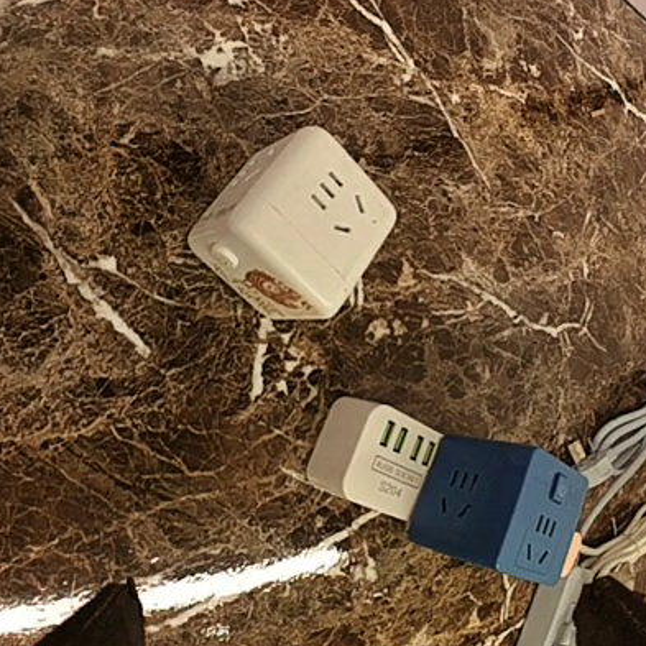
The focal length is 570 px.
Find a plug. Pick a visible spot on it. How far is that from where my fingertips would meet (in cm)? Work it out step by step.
Where the fingertips would meet: pixel (367, 619), depth: about 9.2 cm
Plug: pixel (373, 454), depth: about 26.0 cm
Forward = object depth - fingertip depth = 26.0 - 9.2 = 16.8 cm
Right of the fingertips: about 0.7 cm
Down from the fingertips: about 0.8 cm
Distance = sqrt(forward^2 + right^2 + down^2) = sqrt(16.8^2 + 0.7^2 + 0.8^2) = 16.8 cm
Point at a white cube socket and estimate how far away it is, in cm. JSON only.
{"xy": [293, 232], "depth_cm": 20.2}
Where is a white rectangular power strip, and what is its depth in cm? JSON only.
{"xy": [544, 640], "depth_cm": 36.7}
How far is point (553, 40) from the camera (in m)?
0.416
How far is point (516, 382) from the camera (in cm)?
37.3
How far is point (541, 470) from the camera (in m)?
0.241
